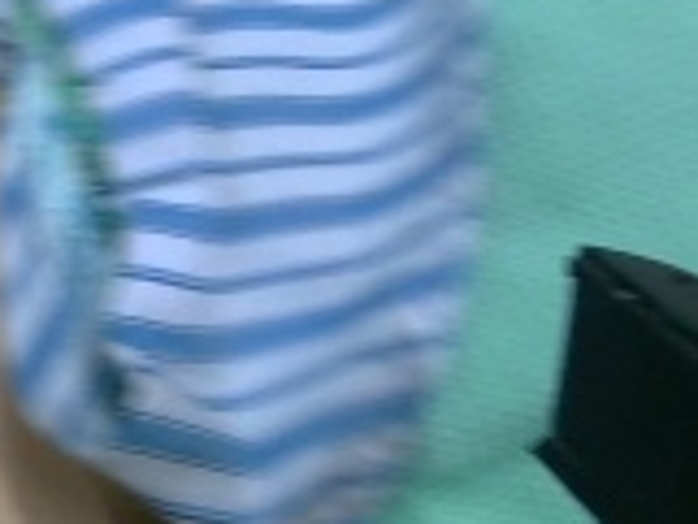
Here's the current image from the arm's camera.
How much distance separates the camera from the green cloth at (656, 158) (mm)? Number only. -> 162
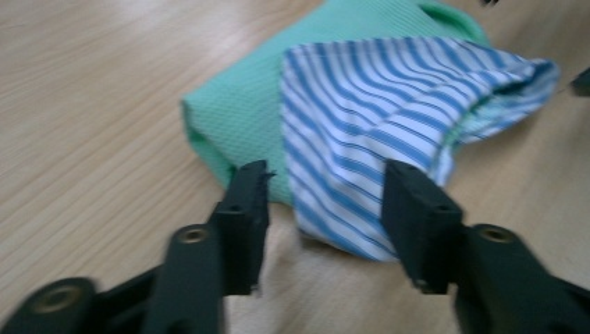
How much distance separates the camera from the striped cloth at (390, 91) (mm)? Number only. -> 144
